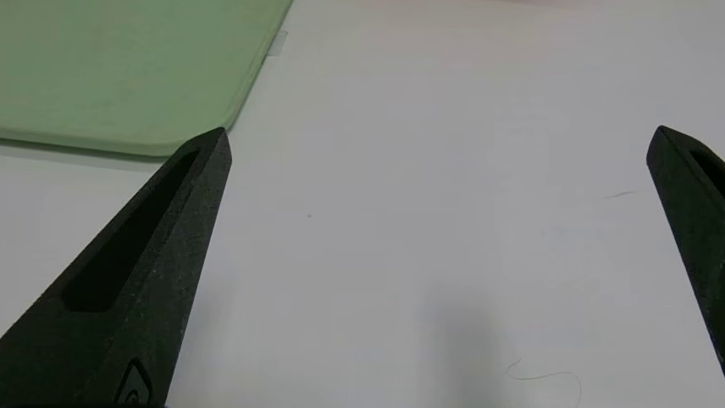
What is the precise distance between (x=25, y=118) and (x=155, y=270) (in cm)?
24.3

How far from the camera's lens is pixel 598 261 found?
0.776 ft

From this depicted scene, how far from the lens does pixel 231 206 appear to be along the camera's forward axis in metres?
0.247

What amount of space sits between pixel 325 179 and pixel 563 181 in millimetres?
119

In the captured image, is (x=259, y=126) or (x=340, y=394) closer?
(x=340, y=394)

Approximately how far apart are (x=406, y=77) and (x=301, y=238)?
0.453ft

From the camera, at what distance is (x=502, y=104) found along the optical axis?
0.314m

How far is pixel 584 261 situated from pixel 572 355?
1.89 inches

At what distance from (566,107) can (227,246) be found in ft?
0.686

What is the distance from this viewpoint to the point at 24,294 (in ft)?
0.694

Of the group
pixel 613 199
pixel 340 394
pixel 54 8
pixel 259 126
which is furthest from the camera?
pixel 54 8

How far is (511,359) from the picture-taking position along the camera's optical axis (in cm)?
20.3

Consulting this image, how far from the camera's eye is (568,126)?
11.93 inches

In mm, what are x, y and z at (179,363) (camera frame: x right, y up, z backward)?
(-63, -55, -196)

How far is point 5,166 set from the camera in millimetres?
256

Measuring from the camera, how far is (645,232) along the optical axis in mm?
250

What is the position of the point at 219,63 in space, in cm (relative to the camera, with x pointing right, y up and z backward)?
(-8.3, 8.2, -32.1)

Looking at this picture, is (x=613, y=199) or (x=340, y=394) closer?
(x=340, y=394)

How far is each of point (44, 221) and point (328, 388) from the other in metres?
0.140

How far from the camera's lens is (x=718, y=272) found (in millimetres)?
88

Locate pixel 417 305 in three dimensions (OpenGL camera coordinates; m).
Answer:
(0.022, -0.039, -0.217)

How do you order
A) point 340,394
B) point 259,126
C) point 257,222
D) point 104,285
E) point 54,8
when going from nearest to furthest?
point 104,285, point 340,394, point 257,222, point 259,126, point 54,8

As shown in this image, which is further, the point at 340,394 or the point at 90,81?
the point at 90,81
